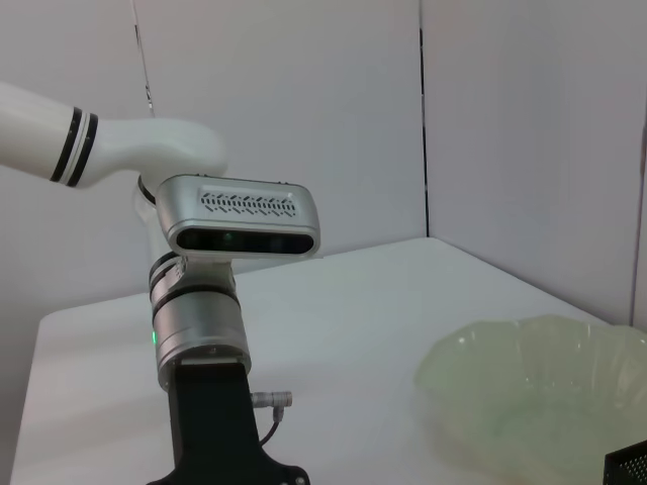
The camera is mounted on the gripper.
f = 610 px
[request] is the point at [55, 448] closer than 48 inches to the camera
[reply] Yes.
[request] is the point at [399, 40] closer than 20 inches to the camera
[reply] No.
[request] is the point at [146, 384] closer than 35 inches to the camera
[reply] Yes.
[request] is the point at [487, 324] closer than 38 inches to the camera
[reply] Yes.
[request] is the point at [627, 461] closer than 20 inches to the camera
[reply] Yes.
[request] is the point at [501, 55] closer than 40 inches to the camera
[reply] Yes.
